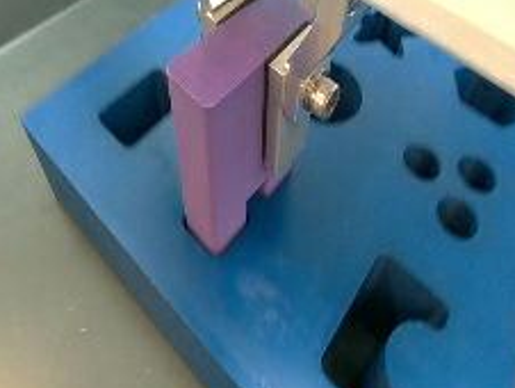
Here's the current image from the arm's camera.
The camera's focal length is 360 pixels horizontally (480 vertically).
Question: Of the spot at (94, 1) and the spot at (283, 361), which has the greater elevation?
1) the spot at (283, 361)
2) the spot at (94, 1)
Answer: 1

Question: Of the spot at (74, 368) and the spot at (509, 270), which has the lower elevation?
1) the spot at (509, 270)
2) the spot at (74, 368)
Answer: 2

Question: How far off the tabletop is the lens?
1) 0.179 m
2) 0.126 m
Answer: 1

